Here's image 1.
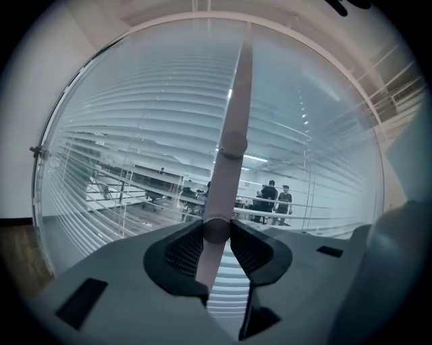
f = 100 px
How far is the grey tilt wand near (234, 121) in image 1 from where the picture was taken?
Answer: 12.2 cm
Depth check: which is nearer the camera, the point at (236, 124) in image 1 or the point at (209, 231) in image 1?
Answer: The point at (209, 231) in image 1
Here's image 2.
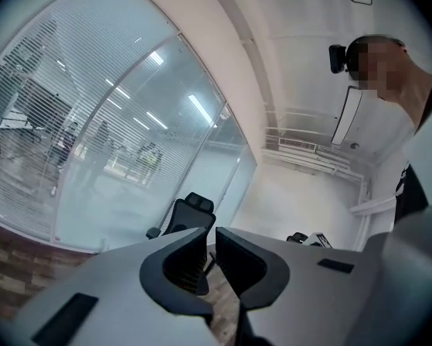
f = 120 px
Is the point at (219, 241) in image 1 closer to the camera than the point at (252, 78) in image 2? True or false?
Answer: True
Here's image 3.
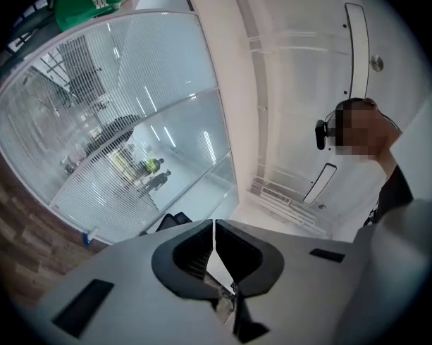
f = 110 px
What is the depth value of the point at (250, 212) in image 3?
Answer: 314.9 cm
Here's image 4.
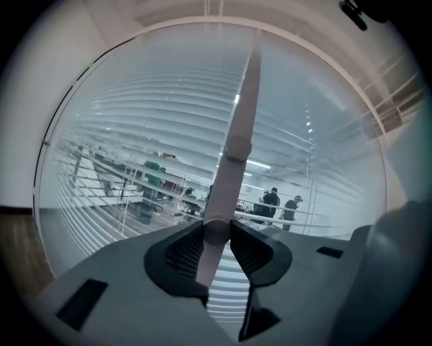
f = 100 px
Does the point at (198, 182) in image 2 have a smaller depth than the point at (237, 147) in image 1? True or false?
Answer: False
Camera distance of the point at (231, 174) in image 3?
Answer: 216.4 cm
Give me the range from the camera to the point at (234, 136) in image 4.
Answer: 11.7 cm
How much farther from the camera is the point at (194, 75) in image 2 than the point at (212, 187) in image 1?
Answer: 87.5 cm
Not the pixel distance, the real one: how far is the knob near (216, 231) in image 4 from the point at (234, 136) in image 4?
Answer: 10.9 cm
